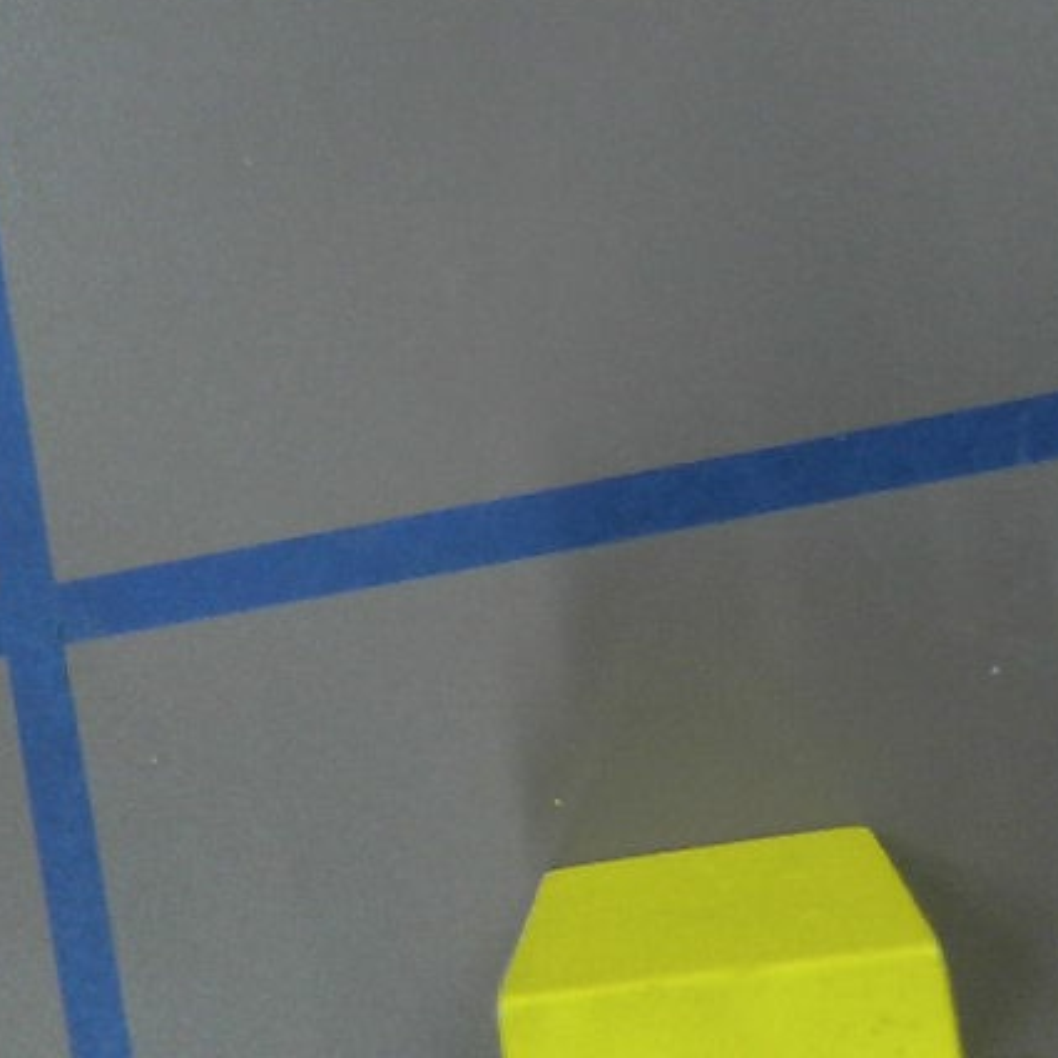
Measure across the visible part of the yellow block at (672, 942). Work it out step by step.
Real span: about 5.3 cm
Edges: (519, 942), (937, 942)
Span in pixels = 937 - 519 = 418 px
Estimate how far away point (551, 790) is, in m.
0.181
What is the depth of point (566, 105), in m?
0.184
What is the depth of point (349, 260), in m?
0.186
